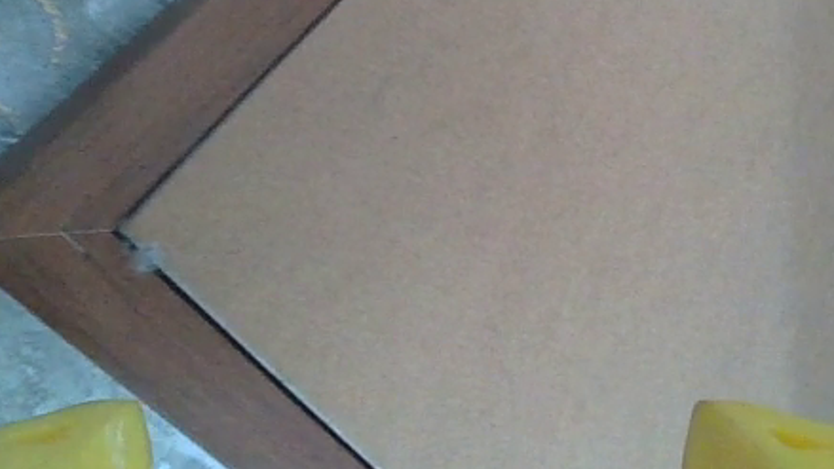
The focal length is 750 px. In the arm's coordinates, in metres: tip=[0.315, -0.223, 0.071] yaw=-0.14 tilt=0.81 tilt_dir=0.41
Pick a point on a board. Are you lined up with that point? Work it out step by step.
Board: pixel (586, 145)
Where the gripper would land if lowered vertically: (239, 356)
Gap right in the image ≈ 0.095 m
Gap up in the image ≈ 0.034 m
Image right, in the arm's axes = (cos(yaw), sin(yaw)) = (cos(-0.14), sin(-0.14)) = (0.990, -0.140)
Image up, in the arm's axes = (-sin(yaw), cos(yaw)) = (0.140, 0.990)
Move = gap right × image right + gap up × image up = 0.095 × (0.990, -0.140) + 0.034 × (0.140, 0.990) = (0.099, 0.020) m
Target = tip + move = (0.315, -0.223) + (0.099, 0.020) = (0.414, -0.203) m
Distance to move = √(0.099² + 0.020²) = 0.101 m
Lined up (within 0.02 m)? 0.101 ≥ 0.02, so no
